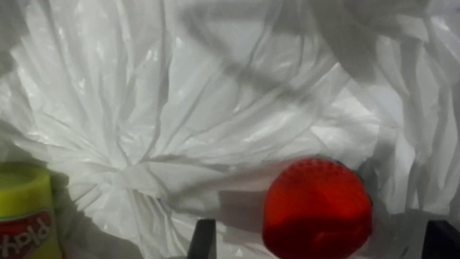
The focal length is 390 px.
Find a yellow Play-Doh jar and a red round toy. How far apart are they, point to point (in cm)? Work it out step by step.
Yellow Play-Doh jar: at (6, 220), depth ≈ 16.3 cm
Red round toy: at (318, 214), depth ≈ 15.0 cm
Difference across the image ≈ 12.9 cm
Depth difference = 16.3 − 15.0 = 1.3 cm
Total distance = √(difference across the image² + depth difference²) = √(12.9² + 1.3²) = 13.0 cm
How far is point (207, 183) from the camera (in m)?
0.180
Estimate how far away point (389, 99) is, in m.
0.151
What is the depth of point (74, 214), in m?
0.198
